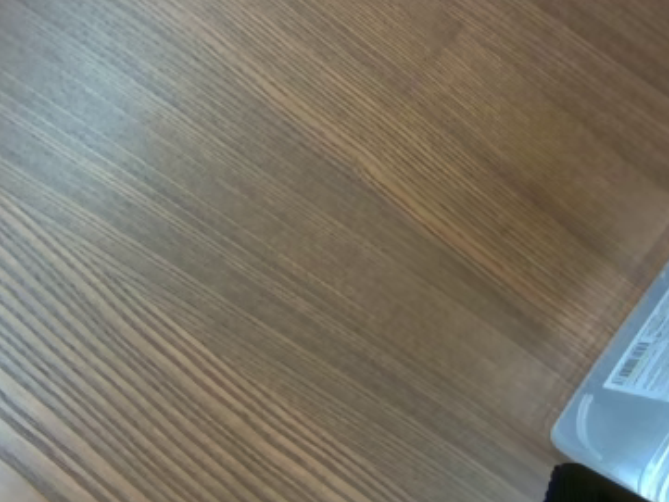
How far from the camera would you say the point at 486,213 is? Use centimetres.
33.8
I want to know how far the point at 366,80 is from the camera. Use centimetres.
32.9
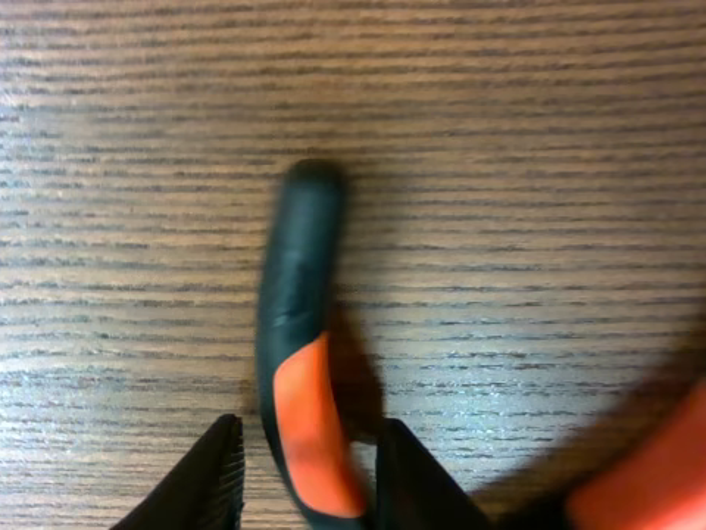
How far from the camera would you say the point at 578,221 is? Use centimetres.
9.2
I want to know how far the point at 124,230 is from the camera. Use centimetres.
8.2
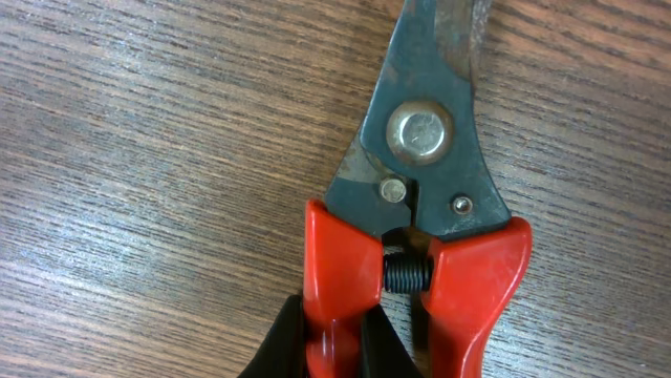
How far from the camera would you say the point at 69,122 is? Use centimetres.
8.4
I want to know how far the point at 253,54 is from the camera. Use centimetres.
8.0
